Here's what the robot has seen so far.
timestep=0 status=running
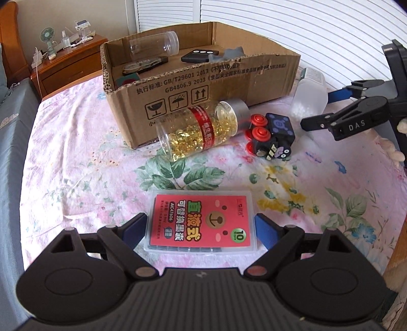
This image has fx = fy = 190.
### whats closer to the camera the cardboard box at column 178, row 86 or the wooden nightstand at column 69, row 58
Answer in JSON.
{"result": "cardboard box"}

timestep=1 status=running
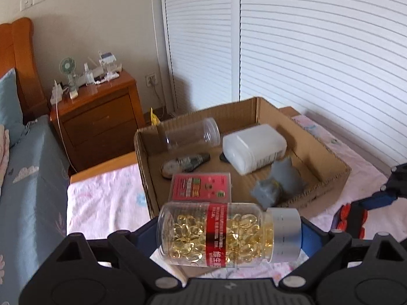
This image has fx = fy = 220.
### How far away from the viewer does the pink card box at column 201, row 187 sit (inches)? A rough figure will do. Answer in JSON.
{"result_in": 12}

